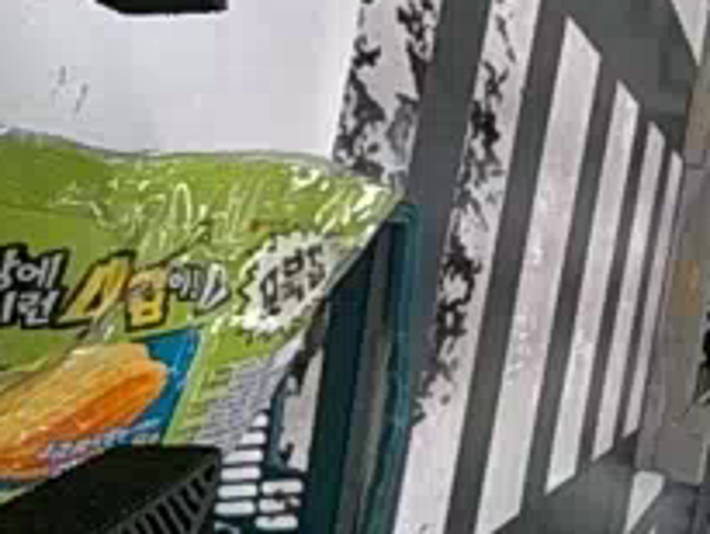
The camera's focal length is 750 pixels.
Going by depth from the camera, is point (410, 29) the nearer one relative to point (628, 130)? True or false?

True.

Compute the depth of point (659, 251) in camera coordinates.

It's 5.57 m away.

does point (569, 60) sit closer to the lens than point (618, 494) does
True or false?

True.

